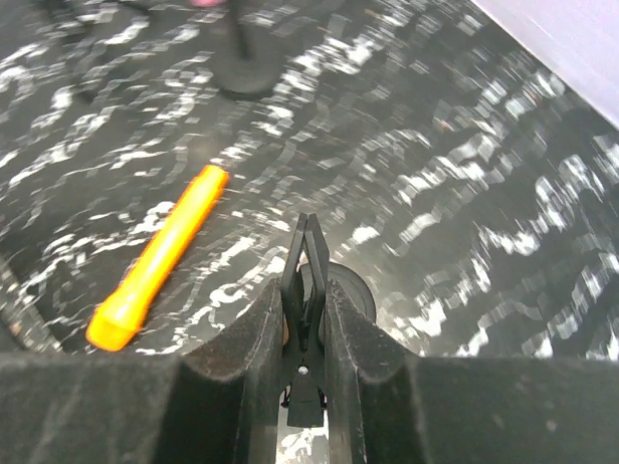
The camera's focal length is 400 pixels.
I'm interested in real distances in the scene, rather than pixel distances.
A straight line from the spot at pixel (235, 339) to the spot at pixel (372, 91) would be 494 mm long.
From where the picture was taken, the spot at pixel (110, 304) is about 413 mm away.
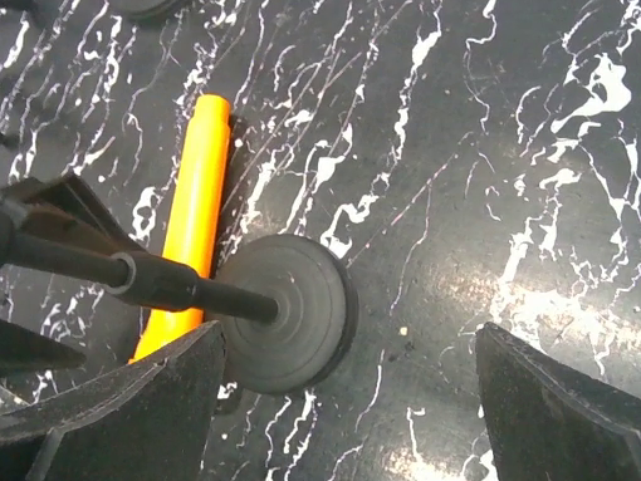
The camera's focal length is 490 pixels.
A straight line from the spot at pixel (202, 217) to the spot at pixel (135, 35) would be 224 mm long.
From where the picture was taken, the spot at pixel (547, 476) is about 88 mm away.
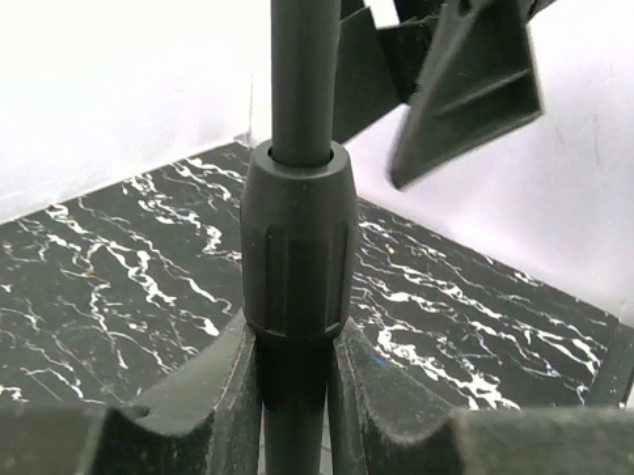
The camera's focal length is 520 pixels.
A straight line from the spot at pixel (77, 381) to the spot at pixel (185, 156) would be 512 mm long.
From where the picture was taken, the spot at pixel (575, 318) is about 662 mm away.
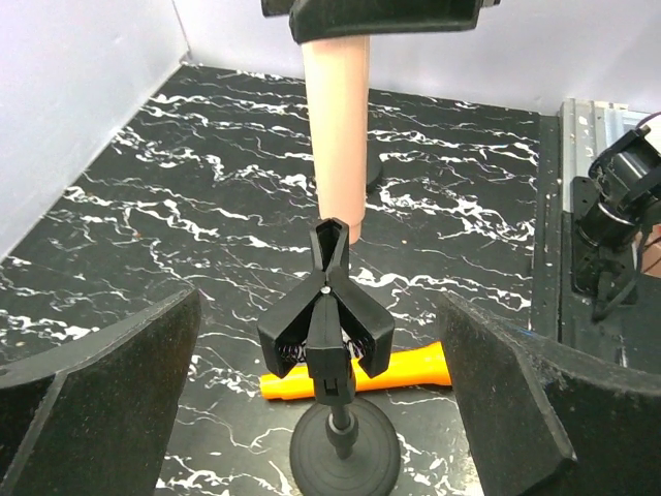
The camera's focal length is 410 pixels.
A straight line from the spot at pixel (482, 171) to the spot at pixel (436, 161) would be 71 mm long.
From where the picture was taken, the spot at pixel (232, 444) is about 414 mm away.
